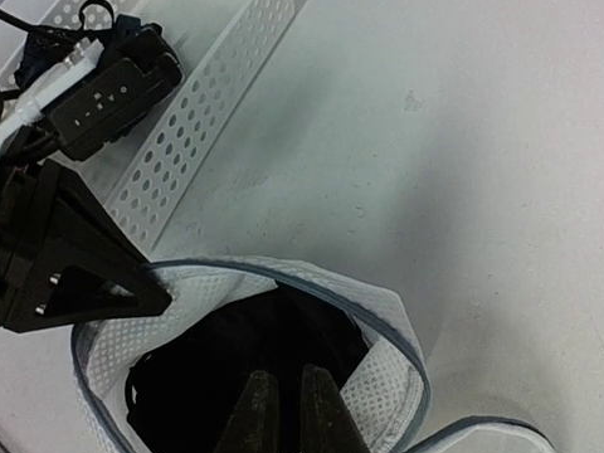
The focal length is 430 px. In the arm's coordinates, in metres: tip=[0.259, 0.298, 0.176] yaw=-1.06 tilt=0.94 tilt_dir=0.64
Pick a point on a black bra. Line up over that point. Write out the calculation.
Black bra: pixel (203, 370)
Spot straight below the gripper: (342, 376)
Offset right in the picture ~ -0.078 m
Offset up in the picture ~ 0.004 m
Picture right, in the arm's axes = (cos(yaw), sin(yaw)) = (cos(-1.06), sin(-1.06)) = (0.489, -0.872)
Picture up, in the arm's axes = (-sin(yaw), cos(yaw)) = (0.872, 0.489)
Move = offset right * picture right + offset up * picture up = -0.078 * (0.489, -0.872) + 0.004 * (0.872, 0.489) = (-0.035, 0.070) m
New position = tip + move = (0.259, 0.298) + (-0.035, 0.070) = (0.224, 0.368) m
Length of the move = sqrt((-0.035)**2 + 0.070**2) = 0.078 m
Lined up to begin with (within 0.02 m)? 0.078 >= 0.02, so no
